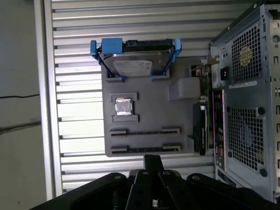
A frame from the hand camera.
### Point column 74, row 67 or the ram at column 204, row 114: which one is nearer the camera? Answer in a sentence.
When point column 74, row 67 and the ram at column 204, row 114 are compared by distance to the camera, the closer is the ram at column 204, row 114.

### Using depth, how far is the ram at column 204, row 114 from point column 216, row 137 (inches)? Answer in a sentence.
From the ram at column 204, row 114 to point column 216, row 137 it is 3.5 inches.

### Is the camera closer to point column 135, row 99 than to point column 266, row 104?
No

